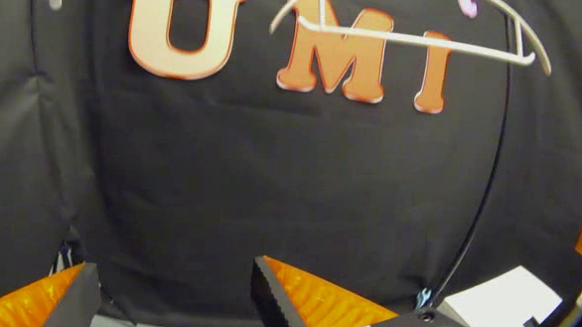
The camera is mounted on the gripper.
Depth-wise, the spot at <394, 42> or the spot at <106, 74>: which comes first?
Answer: spot at <106, 74>
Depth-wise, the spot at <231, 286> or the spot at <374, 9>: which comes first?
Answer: spot at <374, 9>
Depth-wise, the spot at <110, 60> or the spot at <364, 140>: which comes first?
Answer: spot at <110, 60>
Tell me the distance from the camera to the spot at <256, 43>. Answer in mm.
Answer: 812
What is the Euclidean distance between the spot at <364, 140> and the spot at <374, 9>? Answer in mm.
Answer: 442
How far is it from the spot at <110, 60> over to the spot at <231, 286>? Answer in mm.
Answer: 975
